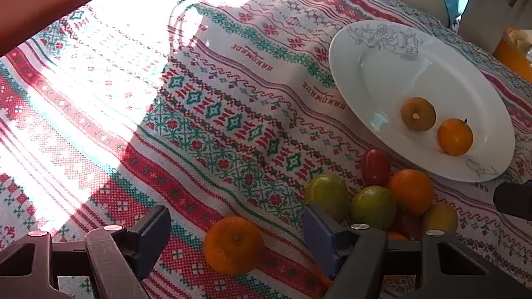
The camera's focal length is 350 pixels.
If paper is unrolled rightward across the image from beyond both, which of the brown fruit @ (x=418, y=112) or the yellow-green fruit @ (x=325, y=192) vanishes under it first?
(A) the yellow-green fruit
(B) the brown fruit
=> A
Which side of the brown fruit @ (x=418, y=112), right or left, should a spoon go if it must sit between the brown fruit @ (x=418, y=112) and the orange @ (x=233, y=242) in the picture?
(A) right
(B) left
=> B
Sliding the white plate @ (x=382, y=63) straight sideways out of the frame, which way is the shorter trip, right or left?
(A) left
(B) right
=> B
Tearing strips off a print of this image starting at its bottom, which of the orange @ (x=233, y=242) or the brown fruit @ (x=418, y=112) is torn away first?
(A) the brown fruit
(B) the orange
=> B
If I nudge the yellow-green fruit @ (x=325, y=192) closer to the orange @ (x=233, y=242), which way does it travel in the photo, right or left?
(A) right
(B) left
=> B
